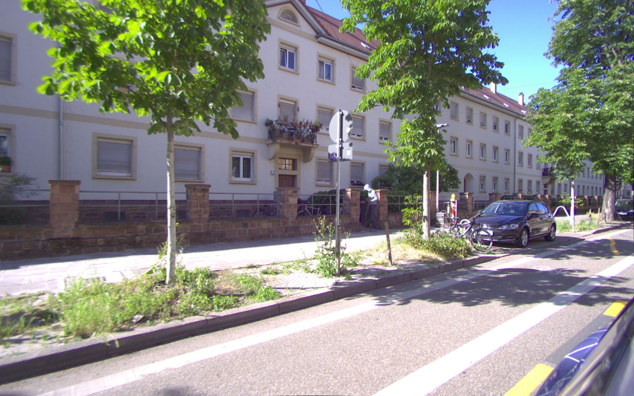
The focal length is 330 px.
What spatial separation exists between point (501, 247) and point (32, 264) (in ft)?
38.9

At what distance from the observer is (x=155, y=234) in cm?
819

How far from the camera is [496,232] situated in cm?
1028

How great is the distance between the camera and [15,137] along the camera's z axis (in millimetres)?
11146

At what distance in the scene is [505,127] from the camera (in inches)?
1343

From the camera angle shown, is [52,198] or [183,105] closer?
[183,105]

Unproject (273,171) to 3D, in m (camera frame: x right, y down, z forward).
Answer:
(-2.08, -1.13, 17.16)

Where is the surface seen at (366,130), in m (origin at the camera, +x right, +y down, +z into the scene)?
(3.53, -4.04, 21.46)

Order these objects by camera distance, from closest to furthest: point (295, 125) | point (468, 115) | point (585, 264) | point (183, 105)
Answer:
point (183, 105) → point (585, 264) → point (295, 125) → point (468, 115)

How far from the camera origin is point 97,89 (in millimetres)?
3928

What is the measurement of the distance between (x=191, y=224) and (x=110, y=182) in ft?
20.6

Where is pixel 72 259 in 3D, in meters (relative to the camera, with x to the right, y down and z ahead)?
(-4.92, 1.29, 6.71)

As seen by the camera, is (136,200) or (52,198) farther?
(136,200)

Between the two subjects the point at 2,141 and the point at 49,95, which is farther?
the point at 2,141

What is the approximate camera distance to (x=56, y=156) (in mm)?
11795

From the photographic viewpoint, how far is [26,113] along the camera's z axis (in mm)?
11278

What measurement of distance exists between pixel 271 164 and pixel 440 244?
1090cm

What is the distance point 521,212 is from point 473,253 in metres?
3.95

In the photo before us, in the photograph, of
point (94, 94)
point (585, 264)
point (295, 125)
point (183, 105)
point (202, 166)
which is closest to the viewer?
point (94, 94)

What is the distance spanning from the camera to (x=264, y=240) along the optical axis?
9.71m

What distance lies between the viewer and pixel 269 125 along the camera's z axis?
1708 cm

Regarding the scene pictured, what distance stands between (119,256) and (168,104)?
412 centimetres

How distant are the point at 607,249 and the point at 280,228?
9682mm
